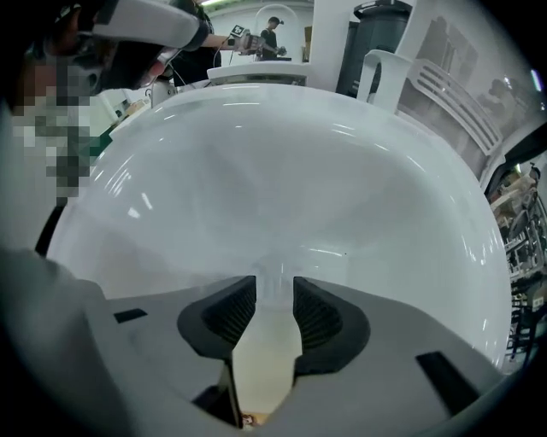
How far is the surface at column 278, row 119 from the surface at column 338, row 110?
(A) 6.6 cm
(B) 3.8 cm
A
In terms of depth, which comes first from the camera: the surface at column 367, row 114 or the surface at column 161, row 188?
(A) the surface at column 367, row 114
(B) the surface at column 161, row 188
A
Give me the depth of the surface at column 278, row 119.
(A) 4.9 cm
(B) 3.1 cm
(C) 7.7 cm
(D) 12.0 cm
D
